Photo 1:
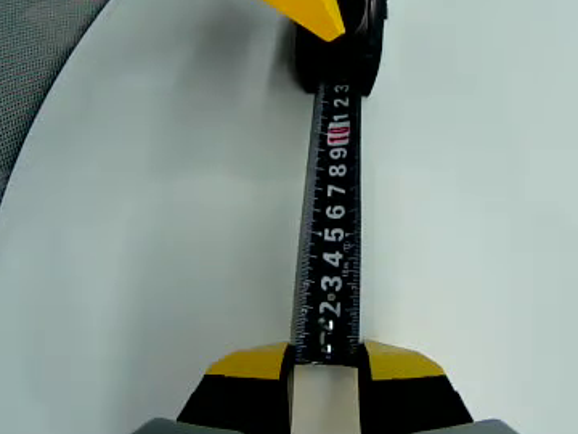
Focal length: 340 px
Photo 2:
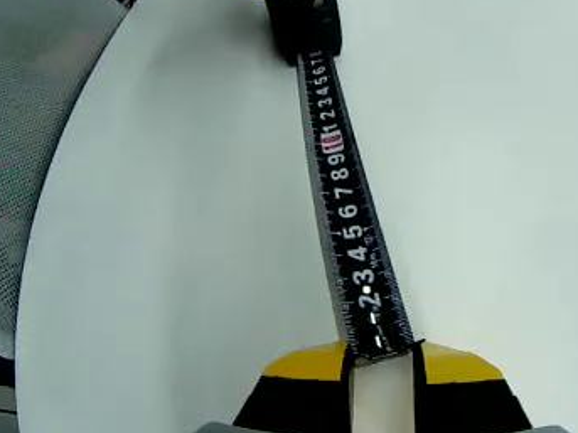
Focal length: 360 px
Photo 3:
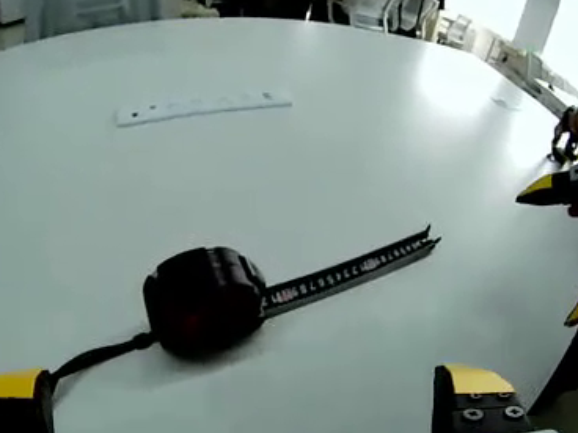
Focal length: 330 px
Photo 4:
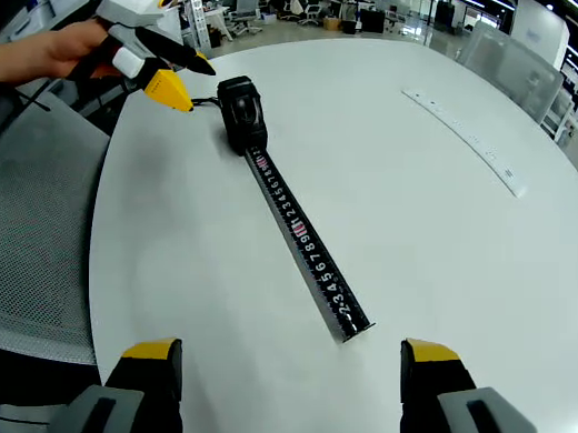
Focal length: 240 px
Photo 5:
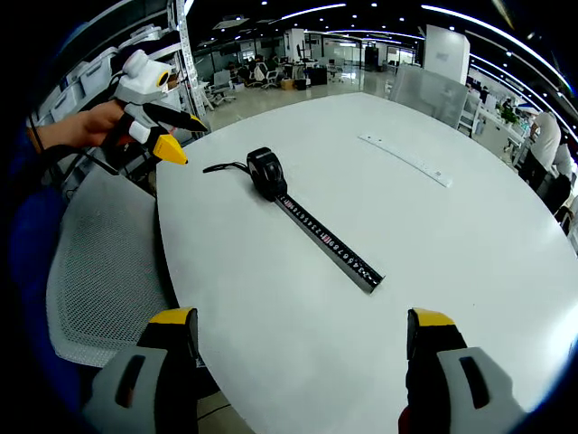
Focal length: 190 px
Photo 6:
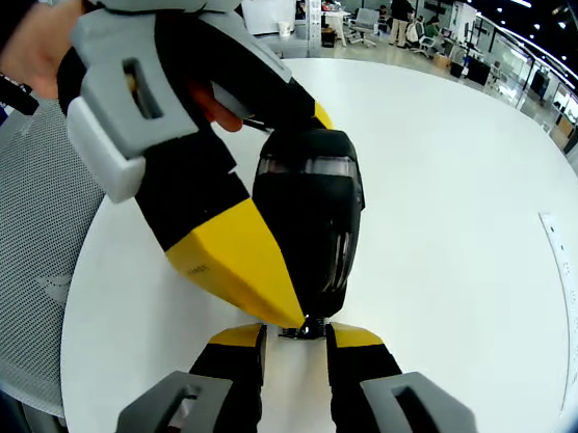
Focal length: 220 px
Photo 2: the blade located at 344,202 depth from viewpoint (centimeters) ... 15.1
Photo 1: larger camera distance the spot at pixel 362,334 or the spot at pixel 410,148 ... spot at pixel 410,148
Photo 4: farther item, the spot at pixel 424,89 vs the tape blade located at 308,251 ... spot at pixel 424,89
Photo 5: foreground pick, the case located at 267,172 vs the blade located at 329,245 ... blade
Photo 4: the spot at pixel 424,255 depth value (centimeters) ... 19.7
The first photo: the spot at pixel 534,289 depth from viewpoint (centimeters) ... 12.2
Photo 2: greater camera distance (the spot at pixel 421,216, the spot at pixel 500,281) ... spot at pixel 421,216
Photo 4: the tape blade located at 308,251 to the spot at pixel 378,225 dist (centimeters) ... 7.7
